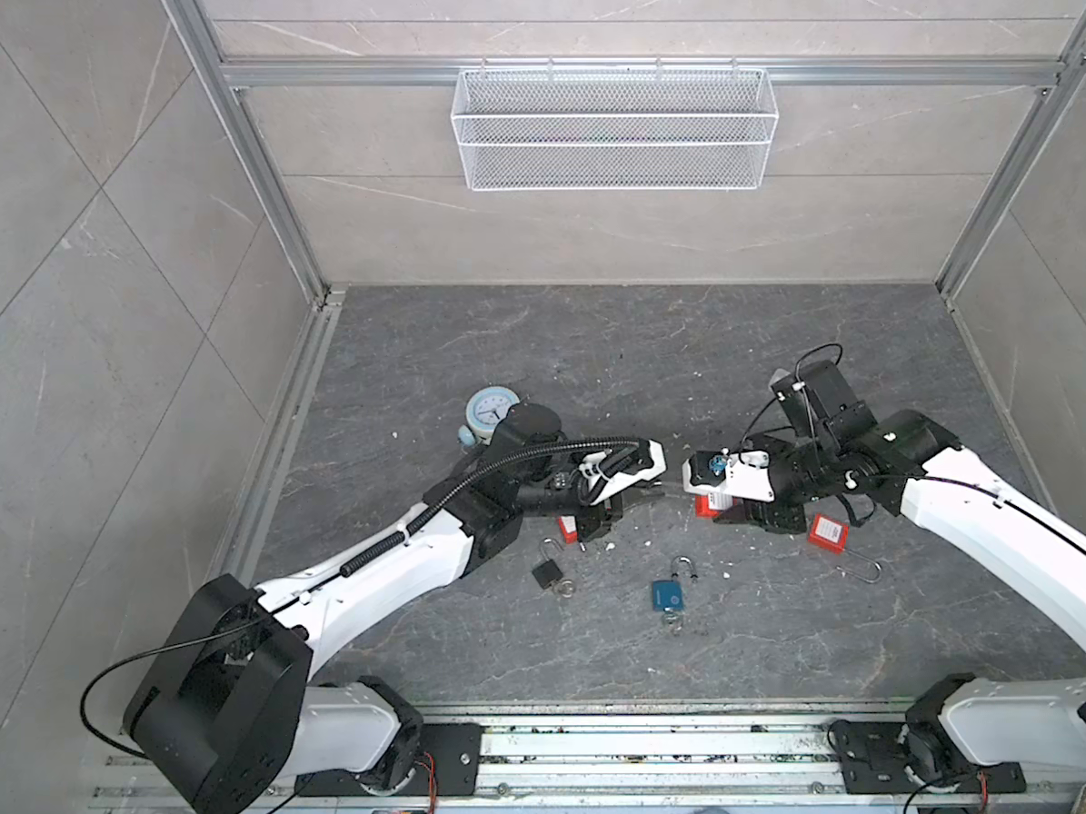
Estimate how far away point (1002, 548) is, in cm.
49.0
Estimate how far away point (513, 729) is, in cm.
78.1
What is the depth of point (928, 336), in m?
1.169
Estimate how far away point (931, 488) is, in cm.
52.3
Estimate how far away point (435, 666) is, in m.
0.822
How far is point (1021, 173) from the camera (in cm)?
105.4
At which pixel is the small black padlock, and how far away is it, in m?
(548, 572), 0.893 m
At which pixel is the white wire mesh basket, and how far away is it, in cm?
(689, 127), 91.8 cm
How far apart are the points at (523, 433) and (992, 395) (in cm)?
90.8
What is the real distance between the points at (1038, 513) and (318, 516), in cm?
86.6
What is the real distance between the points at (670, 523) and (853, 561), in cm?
25.3
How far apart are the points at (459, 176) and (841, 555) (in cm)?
74.8
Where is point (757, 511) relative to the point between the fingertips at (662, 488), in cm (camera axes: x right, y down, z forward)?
9.4, 0.9, -7.1
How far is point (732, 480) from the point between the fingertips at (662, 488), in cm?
12.9
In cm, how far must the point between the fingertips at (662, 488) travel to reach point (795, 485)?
16.5
